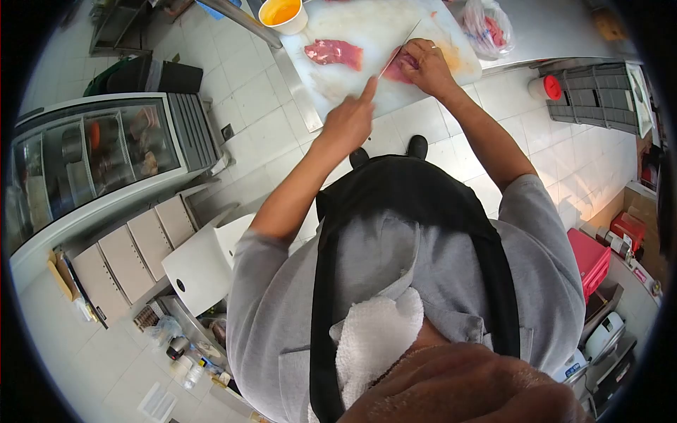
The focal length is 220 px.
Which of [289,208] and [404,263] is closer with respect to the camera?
[404,263]

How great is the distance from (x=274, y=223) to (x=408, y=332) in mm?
268

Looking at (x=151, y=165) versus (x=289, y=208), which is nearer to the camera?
(x=289, y=208)

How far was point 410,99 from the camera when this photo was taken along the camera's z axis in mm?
406

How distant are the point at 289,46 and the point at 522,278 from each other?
0.571 meters

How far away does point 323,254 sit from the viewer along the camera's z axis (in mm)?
213

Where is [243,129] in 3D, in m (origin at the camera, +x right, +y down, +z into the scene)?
(-0.663, -0.525, 1.330)

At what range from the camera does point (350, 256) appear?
0.196 meters

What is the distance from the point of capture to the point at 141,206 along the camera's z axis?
1.094 meters

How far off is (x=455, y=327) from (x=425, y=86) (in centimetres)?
38.4

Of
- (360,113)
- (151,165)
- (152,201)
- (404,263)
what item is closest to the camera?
(404,263)

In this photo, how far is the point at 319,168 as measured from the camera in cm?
33.4

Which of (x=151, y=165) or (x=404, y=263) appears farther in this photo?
(x=151, y=165)

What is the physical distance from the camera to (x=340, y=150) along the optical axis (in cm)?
33.0

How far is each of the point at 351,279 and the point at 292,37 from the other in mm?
502

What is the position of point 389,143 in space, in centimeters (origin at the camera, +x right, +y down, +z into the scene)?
(28.8, -36.3, 121.9)

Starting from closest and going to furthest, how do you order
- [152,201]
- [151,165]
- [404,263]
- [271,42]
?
1. [404,263]
2. [271,42]
3. [151,165]
4. [152,201]

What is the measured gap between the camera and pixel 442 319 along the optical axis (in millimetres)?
133

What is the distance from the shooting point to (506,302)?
0.129m

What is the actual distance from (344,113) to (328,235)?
204 mm

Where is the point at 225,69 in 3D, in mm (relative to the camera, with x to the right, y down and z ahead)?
(-825, -979, 1185)

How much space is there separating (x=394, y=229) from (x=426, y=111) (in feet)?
3.939

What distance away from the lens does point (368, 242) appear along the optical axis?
0.665ft
